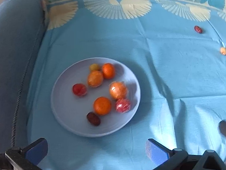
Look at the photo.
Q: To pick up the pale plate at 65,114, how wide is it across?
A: 7.7 in.
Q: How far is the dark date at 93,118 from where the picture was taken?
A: 11.8 in.
